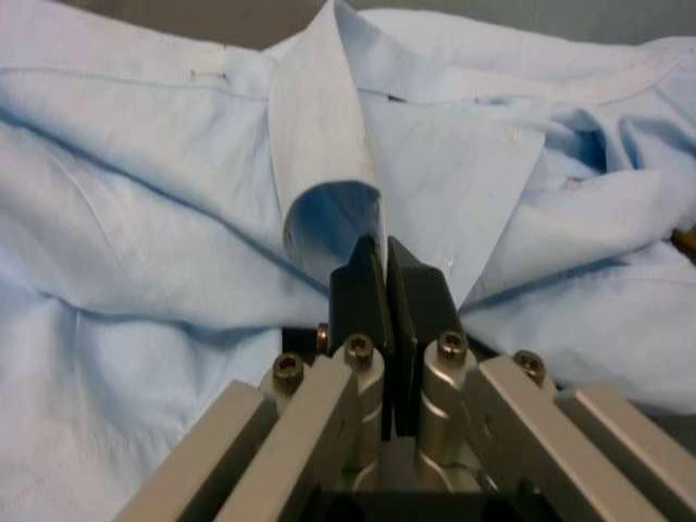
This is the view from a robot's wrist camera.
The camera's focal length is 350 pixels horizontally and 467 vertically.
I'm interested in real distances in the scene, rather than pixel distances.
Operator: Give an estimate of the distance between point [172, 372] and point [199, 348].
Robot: 0.015 m.
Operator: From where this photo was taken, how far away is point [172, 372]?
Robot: 0.164 m.
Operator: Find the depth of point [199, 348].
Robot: 0.173 m.
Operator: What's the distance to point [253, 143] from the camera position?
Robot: 0.175 m.
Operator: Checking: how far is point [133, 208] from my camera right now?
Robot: 0.167 m.
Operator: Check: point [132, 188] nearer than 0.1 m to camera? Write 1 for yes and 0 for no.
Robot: 0
